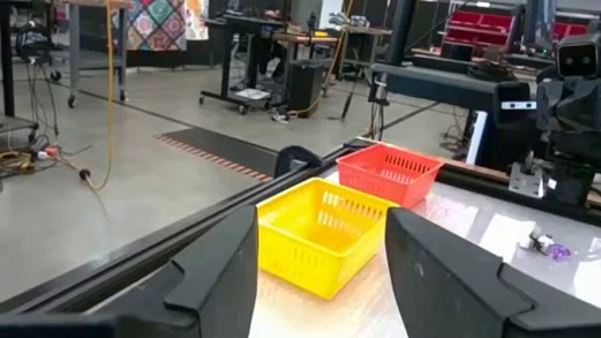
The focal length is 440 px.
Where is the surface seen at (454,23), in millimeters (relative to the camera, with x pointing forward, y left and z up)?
(4322, -1530, 1450)

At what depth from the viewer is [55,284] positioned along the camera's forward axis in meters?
0.360

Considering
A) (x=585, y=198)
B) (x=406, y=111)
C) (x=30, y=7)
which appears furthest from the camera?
(x=406, y=111)

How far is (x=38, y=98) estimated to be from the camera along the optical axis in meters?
3.875

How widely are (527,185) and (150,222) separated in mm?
1867

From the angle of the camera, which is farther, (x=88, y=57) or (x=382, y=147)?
(x=88, y=57)

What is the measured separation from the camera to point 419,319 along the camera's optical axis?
88 mm

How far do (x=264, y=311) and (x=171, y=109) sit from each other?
4188 millimetres

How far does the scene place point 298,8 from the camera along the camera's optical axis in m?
5.048

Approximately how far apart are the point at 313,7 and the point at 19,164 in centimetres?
355.6

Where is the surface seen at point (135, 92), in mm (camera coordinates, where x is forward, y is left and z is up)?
(4822, 1867, 870)

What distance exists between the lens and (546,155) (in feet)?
2.307

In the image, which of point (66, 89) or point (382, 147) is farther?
point (66, 89)

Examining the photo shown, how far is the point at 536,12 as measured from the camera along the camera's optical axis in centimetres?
101.1

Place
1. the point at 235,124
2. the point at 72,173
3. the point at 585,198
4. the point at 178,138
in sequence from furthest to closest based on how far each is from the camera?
the point at 235,124 → the point at 178,138 → the point at 72,173 → the point at 585,198

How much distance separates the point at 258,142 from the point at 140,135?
958 mm

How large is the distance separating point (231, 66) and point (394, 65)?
4.119 metres

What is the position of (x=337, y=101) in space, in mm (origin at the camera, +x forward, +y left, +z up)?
(5471, -459, 850)

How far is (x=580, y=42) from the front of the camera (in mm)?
535

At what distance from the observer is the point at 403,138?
14.089 feet

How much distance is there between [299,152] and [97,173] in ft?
7.769

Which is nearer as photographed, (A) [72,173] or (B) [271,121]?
(A) [72,173]

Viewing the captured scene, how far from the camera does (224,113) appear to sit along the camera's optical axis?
438.5 cm
